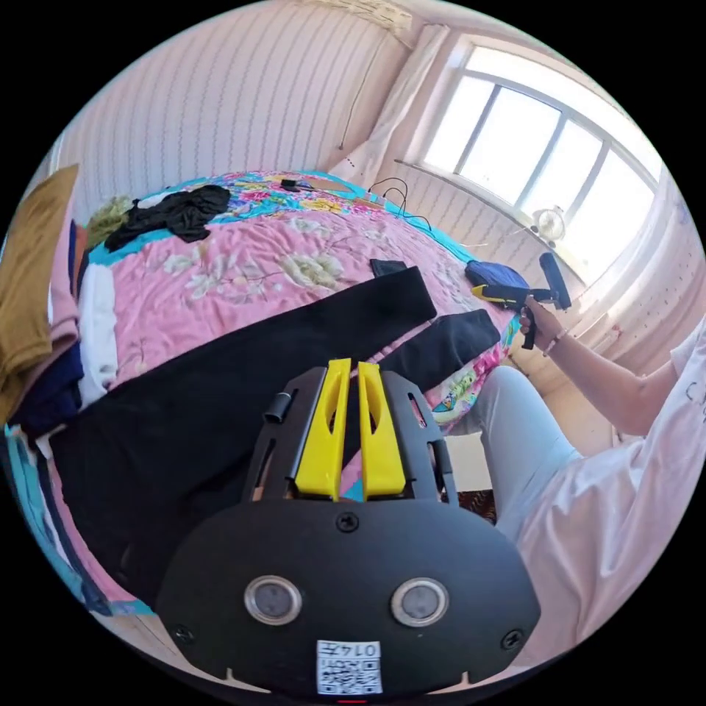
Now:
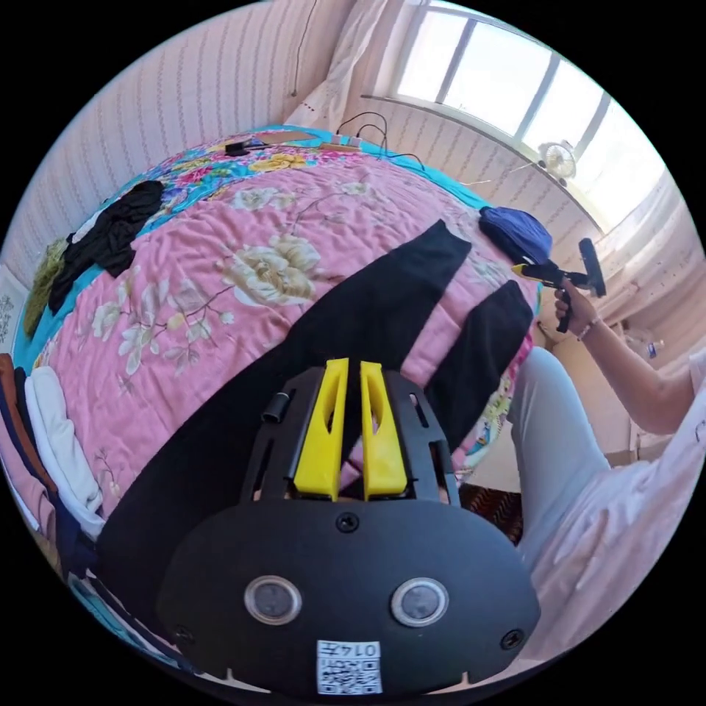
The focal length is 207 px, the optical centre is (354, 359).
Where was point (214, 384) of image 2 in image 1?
[261, 316]
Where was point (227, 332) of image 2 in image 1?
[275, 295]
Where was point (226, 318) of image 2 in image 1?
[276, 287]
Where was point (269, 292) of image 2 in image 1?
[307, 281]
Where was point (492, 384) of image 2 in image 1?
[452, 362]
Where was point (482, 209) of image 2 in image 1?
[469, 262]
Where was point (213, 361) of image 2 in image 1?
[263, 307]
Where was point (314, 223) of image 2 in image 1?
[342, 250]
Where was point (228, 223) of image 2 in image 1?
[285, 236]
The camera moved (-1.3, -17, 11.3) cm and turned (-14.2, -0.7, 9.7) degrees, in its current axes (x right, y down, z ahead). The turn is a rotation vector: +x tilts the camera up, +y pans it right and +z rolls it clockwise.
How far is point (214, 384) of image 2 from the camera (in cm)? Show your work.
Same point in image 1: (261, 316)
Lens distortion: too large to triangulate
Depth by eye: about 23.2 cm
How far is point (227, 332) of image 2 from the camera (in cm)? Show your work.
Same point in image 1: (275, 295)
Lens distortion: too large to triangulate
Depth by eye: about 26.3 cm
